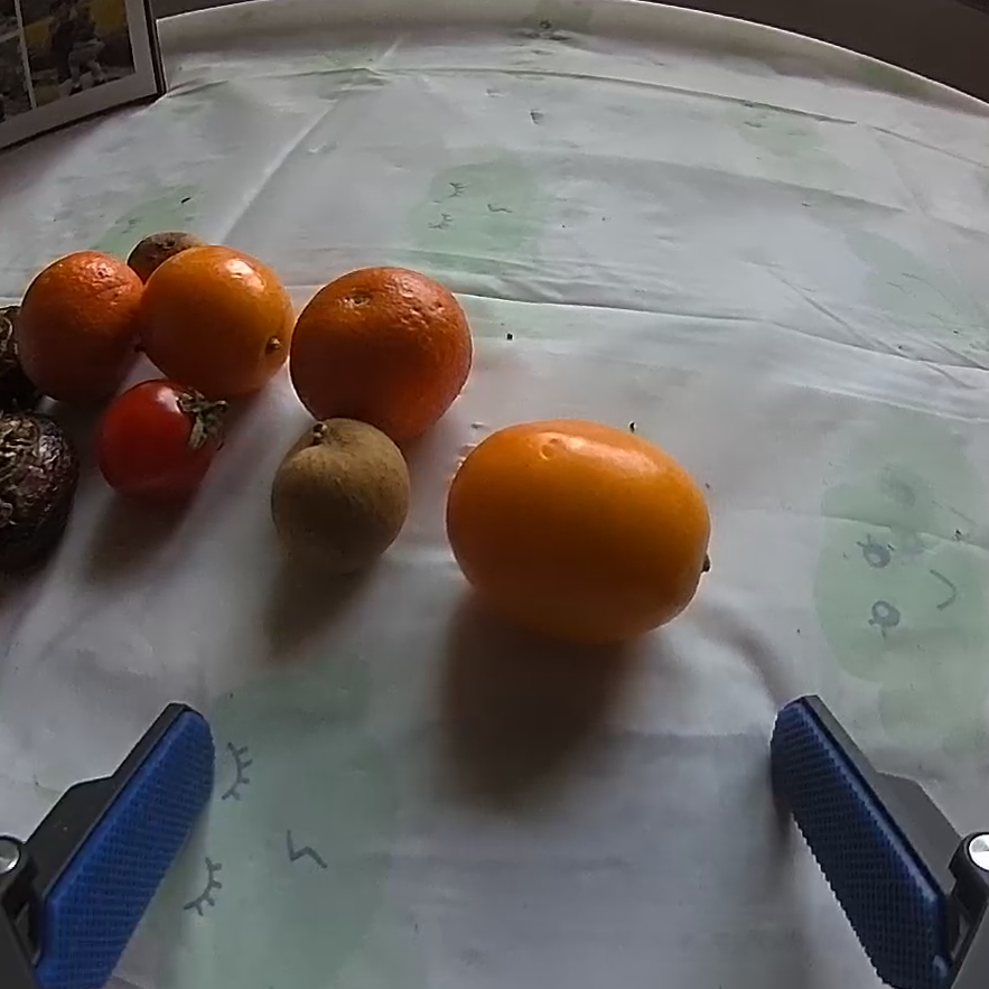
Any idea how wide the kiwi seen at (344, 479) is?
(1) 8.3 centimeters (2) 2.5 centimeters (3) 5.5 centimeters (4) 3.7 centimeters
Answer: (2)
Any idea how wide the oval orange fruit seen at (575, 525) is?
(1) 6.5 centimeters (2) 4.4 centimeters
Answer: (2)
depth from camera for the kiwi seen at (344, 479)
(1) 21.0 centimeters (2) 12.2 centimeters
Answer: (2)
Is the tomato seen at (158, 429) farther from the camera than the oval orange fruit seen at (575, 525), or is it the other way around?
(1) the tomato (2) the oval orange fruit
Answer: (1)
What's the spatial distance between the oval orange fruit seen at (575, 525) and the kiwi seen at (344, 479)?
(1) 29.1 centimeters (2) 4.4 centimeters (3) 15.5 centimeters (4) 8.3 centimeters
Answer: (2)
